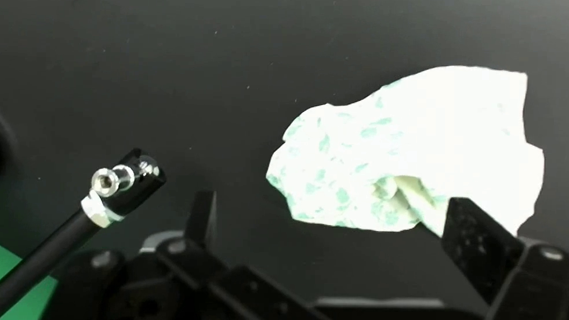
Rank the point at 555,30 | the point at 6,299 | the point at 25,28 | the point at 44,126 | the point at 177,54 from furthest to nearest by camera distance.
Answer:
the point at 44,126 > the point at 25,28 > the point at 177,54 > the point at 555,30 > the point at 6,299

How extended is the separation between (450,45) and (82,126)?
1.200ft

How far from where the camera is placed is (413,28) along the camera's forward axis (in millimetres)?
346

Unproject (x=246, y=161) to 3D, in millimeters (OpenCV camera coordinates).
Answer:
(-37, 1, 413)

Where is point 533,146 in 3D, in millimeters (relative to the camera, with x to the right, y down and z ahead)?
(197, -11, 355)

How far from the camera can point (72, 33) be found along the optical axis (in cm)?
41.3

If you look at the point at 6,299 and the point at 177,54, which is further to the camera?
the point at 177,54

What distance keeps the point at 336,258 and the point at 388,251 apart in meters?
0.051

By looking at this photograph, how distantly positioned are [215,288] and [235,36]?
0.321 m

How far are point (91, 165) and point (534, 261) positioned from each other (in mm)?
442

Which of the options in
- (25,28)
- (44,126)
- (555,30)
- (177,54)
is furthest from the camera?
(44,126)

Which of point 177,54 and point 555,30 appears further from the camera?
point 177,54

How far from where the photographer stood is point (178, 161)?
1.410 ft

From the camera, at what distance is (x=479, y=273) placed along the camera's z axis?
14.2 centimetres

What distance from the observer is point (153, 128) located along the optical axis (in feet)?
1.393

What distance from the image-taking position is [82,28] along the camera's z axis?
1.344ft

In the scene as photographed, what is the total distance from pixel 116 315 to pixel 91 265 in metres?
0.013

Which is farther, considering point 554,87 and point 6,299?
point 554,87

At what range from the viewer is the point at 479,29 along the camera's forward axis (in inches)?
13.26

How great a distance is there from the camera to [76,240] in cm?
27.9

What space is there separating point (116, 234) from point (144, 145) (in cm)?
12.0

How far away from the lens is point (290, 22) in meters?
0.365

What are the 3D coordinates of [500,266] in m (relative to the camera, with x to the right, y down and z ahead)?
(0.064, 0.032, 0.131)
